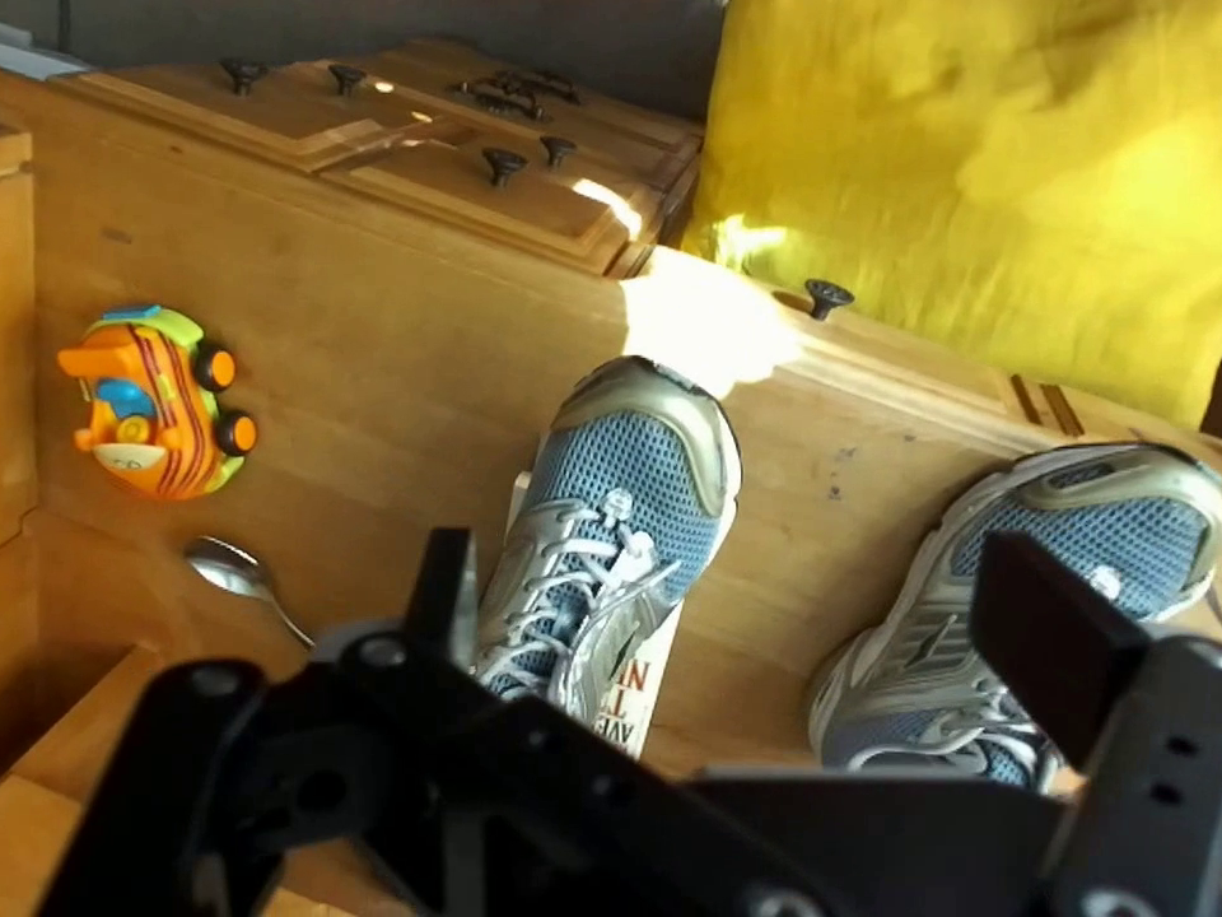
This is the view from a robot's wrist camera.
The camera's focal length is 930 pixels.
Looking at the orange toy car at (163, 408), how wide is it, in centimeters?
8.5 centimeters, roughly.

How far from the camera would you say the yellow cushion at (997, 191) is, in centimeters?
Roughly 62.0 centimeters.

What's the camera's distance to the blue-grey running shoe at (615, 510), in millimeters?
Close to 436 millimeters.

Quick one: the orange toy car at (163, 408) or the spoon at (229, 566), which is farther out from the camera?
The spoon is deeper.

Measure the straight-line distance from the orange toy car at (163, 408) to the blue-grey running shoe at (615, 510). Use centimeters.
Close to 28.3 centimeters.

